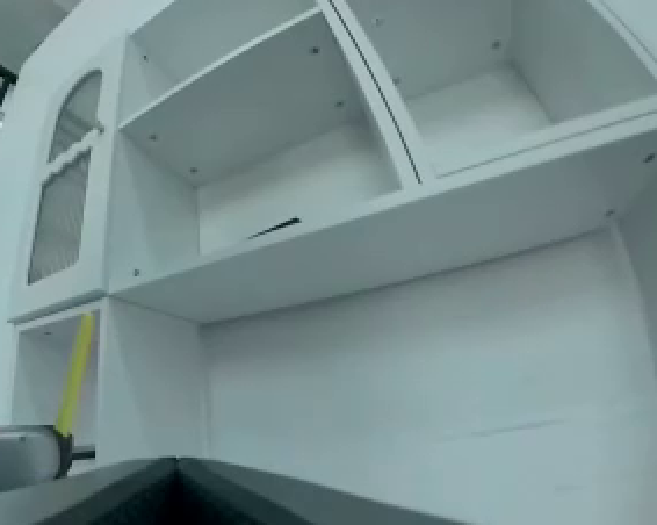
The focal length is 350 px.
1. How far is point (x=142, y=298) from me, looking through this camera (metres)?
I'd say 0.432 metres.
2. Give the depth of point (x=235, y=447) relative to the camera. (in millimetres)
Estimated at 517 millimetres.
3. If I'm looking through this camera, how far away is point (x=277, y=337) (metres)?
About 0.565 metres.
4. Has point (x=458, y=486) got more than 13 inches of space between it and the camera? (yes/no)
Yes
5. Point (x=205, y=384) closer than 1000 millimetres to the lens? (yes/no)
Yes
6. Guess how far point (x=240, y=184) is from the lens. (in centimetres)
Looks like 67.7 centimetres.
